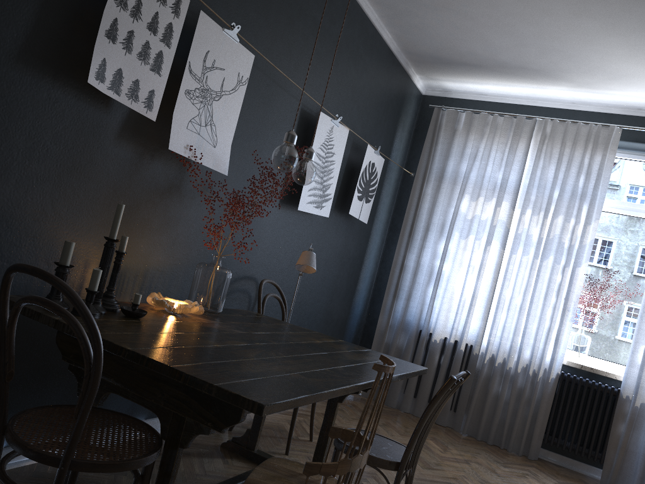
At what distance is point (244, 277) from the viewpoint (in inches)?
136

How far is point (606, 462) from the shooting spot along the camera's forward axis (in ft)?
14.0

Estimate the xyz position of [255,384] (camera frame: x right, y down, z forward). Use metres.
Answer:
(-0.19, 0.38, 1.60)

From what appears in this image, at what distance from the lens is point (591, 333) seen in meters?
4.77

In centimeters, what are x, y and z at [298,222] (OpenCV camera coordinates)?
(-16, -20, 389)

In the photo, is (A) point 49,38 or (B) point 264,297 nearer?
(A) point 49,38

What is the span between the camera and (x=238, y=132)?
308 cm

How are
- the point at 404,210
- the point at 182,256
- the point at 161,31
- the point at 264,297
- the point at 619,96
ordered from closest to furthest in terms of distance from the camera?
the point at 161,31, the point at 182,256, the point at 264,297, the point at 619,96, the point at 404,210

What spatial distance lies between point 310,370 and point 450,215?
3.39 m

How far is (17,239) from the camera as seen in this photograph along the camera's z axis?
2078 millimetres

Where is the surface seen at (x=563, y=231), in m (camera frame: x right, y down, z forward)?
(1.97, -0.16, 4.57)

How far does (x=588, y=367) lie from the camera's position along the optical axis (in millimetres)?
4509

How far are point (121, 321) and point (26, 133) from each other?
759 millimetres

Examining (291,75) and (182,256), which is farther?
(291,75)

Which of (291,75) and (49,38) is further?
(291,75)

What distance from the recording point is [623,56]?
3839 millimetres

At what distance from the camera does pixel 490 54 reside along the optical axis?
14.2ft

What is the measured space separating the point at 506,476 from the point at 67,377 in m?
2.94

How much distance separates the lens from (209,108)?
8.85ft

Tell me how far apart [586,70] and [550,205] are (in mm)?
1081

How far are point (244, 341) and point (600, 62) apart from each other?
3380 millimetres

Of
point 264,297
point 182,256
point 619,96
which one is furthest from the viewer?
point 619,96

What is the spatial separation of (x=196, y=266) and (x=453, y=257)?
270cm
